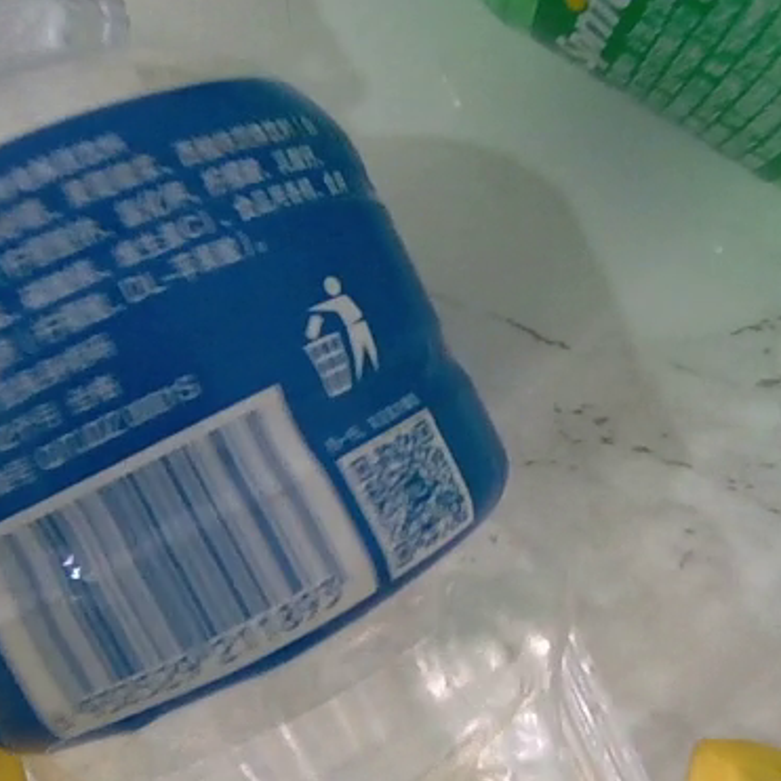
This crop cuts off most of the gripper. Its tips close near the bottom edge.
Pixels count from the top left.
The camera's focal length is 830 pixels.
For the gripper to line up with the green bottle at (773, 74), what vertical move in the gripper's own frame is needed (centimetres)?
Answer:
7.2 centimeters up
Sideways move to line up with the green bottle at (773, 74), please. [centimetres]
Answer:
3.7 centimeters to the right
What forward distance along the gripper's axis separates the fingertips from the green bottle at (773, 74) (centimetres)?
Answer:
1.2 centimeters
